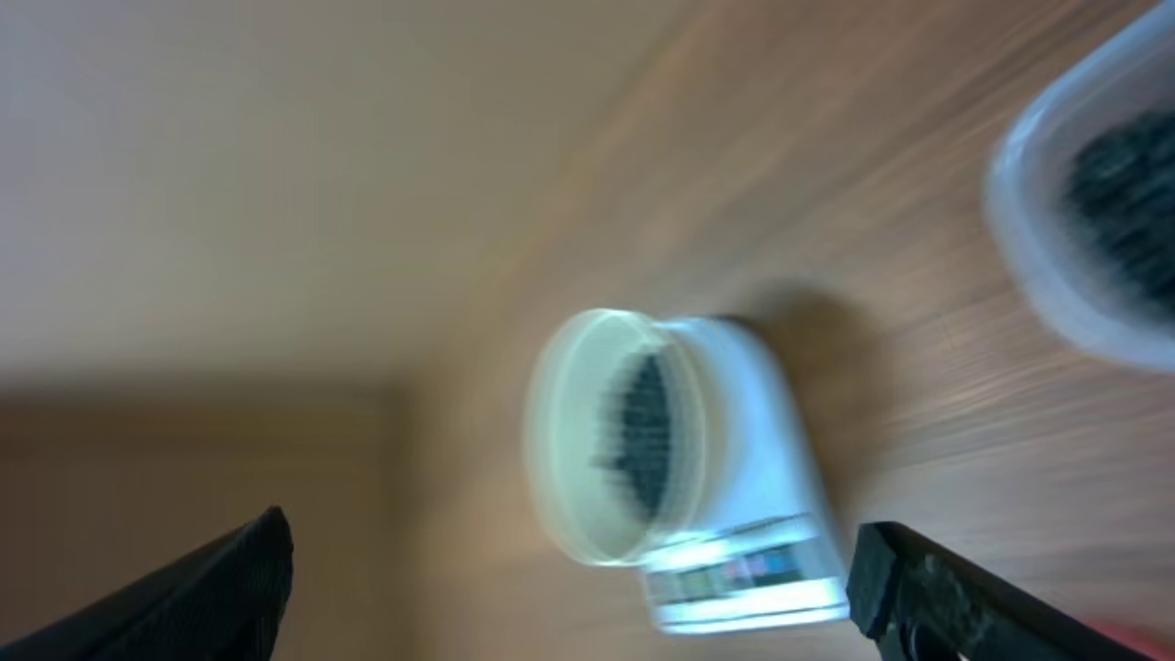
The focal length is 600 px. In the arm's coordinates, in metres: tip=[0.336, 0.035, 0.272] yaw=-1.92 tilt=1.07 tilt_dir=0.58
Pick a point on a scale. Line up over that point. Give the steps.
Scale: pixel (748, 571)
Spot straight below the gripper: (1135, 460)
Error right in the image ≈ -0.198 m
Error up in the image ≈ -0.087 m
Image right, in the arm's axes = (cos(yaw), sin(yaw)) = (cos(-1.92), sin(-1.92)) = (-0.342, -0.940)
Image up, in the arm's axes = (-sin(yaw), cos(yaw)) = (0.940, -0.342)
Move = error right × image right + error up × image up = -0.198 × (-0.342, -0.940) + (-0.087) × (0.940, -0.342) = (-0.014, 0.216) m
New position = tip + move = (0.336, 0.035) + (-0.014, 0.216) = (0.322, 0.251) m
Length of the move = √((-0.014)² + 0.216²) = 0.216 m
Already lined up (within 0.02 m)? 0.216 ≥ 0.02, so no
